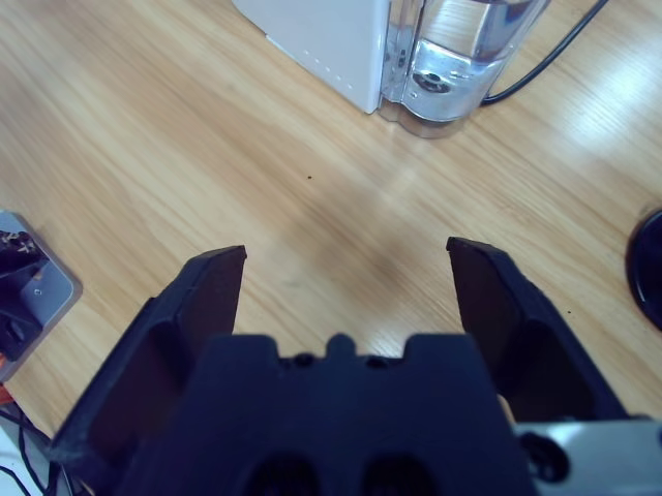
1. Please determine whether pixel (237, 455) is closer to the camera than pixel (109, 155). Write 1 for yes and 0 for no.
1
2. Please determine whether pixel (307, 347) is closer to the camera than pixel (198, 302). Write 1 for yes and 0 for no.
0
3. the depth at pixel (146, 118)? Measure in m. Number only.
0.275
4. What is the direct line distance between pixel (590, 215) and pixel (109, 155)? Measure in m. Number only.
0.411
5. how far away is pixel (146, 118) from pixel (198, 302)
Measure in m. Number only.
0.273
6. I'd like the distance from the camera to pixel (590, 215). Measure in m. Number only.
0.244
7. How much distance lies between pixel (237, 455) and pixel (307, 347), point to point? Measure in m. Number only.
0.201
